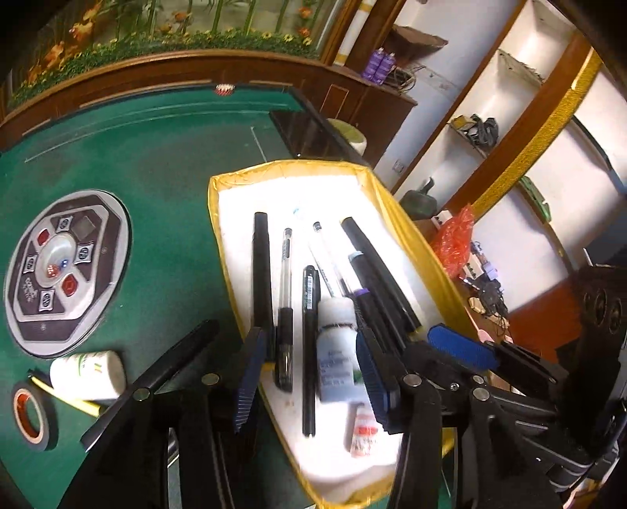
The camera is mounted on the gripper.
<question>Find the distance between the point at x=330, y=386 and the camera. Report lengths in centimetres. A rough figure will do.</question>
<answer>15 cm</answer>
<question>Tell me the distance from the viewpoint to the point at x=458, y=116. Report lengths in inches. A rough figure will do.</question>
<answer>30 in</answer>
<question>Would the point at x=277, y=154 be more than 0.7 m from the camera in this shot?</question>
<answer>no</answer>
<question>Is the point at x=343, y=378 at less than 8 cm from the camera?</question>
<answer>no</answer>
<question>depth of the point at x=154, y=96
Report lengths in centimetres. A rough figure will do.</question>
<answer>32 cm</answer>
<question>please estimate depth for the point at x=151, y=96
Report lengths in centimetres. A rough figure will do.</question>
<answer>32 cm</answer>
